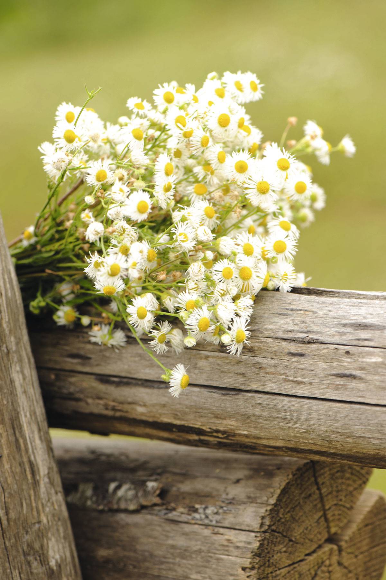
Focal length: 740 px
How far away from the viewer does the drooping daisy flower at (178,380) sit, in m? Just the number.
0.386

is the camera less than 0.2m away from the chamomile flower at (108,336)
(Y/N)
N.

Estimate depth: the bouquet of white daisies. Report lengths in m. Just the number.
0.431

